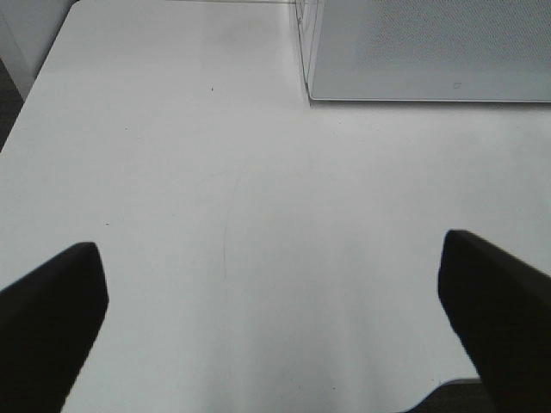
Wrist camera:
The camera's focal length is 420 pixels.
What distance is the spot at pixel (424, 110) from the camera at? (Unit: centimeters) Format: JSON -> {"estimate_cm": 55}
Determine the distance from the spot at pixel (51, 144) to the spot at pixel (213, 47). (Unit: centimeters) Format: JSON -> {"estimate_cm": 26}
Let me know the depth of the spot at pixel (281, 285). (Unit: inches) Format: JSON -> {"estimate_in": 15}
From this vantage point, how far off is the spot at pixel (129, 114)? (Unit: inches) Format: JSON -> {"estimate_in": 20}
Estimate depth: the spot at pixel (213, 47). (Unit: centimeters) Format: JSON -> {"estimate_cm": 61}
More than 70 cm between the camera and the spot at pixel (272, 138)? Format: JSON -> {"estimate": false}
